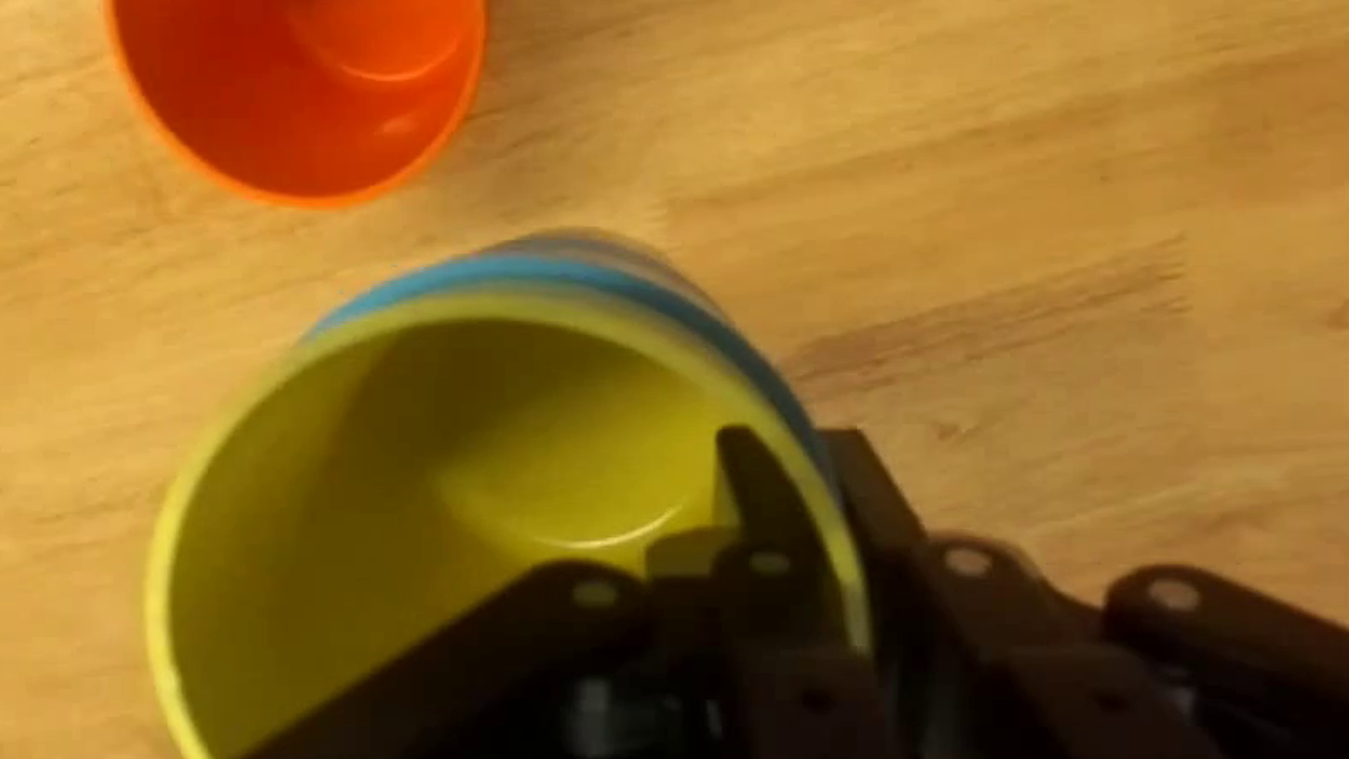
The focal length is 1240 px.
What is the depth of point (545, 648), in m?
0.11
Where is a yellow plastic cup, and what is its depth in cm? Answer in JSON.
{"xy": [472, 440], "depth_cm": 22.1}
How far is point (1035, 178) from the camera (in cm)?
33.0
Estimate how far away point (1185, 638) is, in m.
0.11
